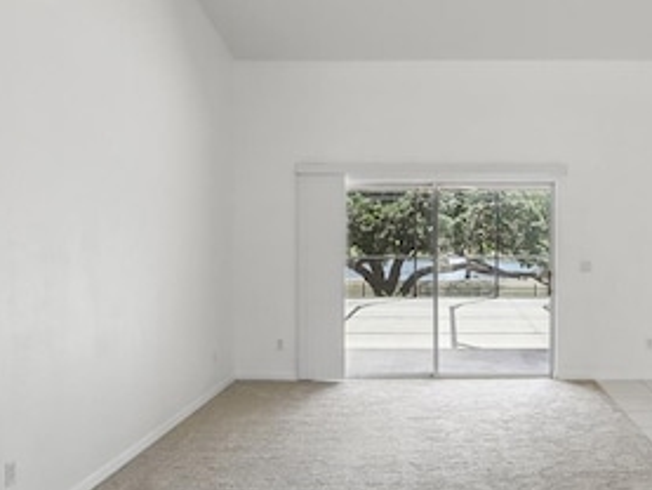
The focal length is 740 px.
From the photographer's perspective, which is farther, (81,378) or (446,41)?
(446,41)

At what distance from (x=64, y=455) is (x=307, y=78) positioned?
4002 millimetres

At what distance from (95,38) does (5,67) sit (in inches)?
34.7

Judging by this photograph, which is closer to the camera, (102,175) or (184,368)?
(102,175)

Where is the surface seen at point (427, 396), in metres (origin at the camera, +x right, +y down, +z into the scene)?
(0.85, 1.24, 6.10)

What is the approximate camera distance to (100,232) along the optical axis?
4347 millimetres

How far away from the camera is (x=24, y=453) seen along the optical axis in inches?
143

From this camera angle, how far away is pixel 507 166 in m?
6.54

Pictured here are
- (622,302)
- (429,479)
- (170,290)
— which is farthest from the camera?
(622,302)

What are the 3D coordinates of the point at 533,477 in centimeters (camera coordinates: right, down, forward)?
(116, 129, 408)

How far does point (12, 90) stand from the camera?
11.4ft

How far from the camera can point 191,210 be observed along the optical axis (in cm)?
587

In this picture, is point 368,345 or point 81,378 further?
point 368,345

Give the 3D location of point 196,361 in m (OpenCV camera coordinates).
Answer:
(-0.96, 0.89, 6.02)

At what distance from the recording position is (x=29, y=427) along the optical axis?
12.0 ft

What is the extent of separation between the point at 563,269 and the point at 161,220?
11.6ft

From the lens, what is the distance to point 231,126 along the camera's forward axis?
692 centimetres

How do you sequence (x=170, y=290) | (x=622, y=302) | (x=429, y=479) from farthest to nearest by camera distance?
(x=622, y=302), (x=170, y=290), (x=429, y=479)

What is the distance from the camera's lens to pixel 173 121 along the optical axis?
17.9ft

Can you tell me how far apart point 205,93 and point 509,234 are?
295 cm

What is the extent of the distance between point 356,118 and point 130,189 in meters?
2.65

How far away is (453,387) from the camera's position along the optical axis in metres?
6.40

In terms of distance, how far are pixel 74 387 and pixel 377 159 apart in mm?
3548
